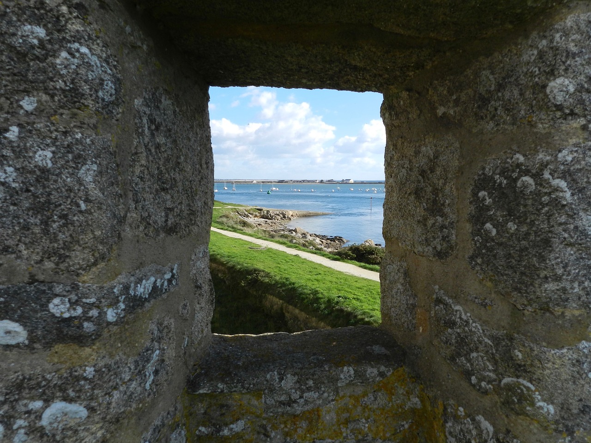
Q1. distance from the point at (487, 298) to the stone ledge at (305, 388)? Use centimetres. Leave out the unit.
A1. 44.9

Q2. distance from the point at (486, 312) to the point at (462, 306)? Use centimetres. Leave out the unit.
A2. 5.0

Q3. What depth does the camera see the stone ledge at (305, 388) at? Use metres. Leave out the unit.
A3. 1.020

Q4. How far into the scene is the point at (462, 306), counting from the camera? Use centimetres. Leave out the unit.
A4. 98.1

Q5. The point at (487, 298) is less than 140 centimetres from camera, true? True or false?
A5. true

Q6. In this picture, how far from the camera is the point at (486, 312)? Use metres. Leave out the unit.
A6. 0.953

